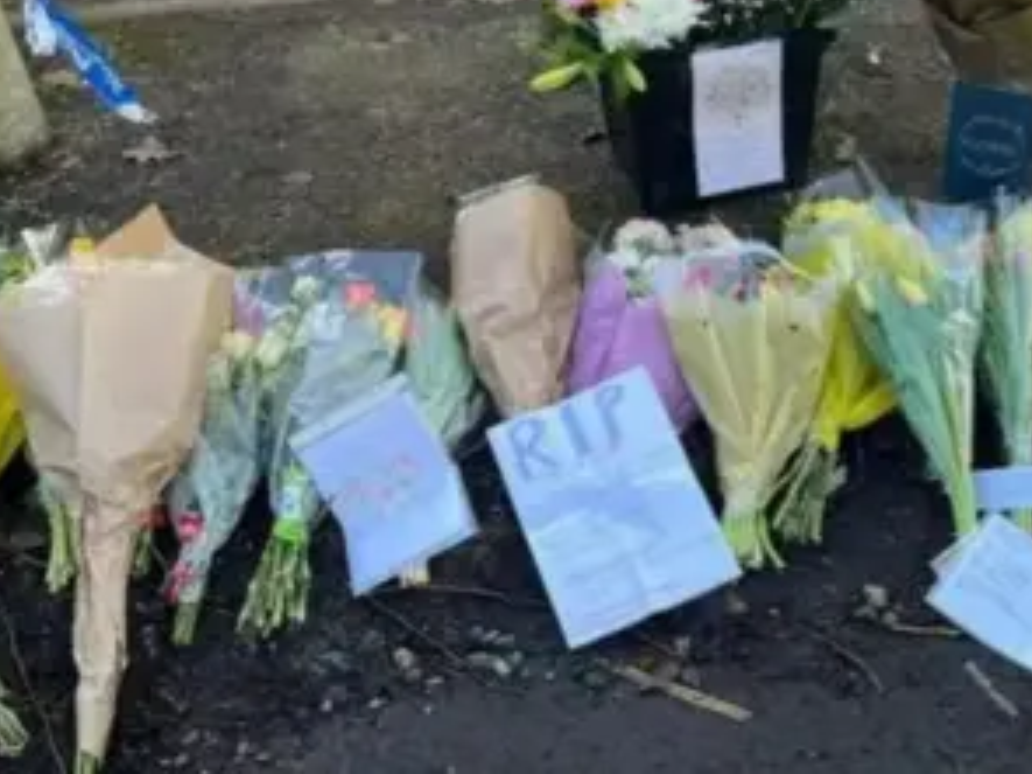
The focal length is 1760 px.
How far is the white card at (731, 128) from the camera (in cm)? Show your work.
Endpoints: (734, 45), (737, 192)
Real span ~ 32.7 cm
Span in pixels = sqrt((737 - 734)**2 + (192 - 45)**2) = 147 px
Distance from the camera = focal length * real span / span in pixels = 1760 * 32.7 / 147 = 391.5 cm
